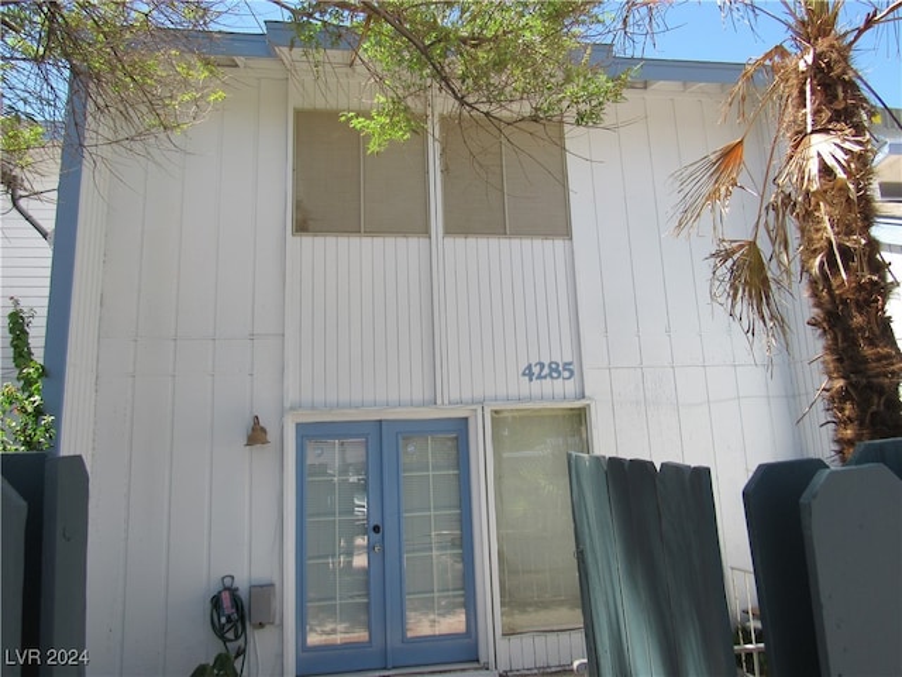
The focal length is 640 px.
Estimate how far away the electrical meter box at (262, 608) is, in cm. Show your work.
Edge pixels: (262, 583), (262, 628)
Physical span ~ 40.5 cm
Span in the image = 628 - 583 = 45 px
Distance = focal length * physical span / span in the image = 640 * 40.5 / 45 = 576.0 cm
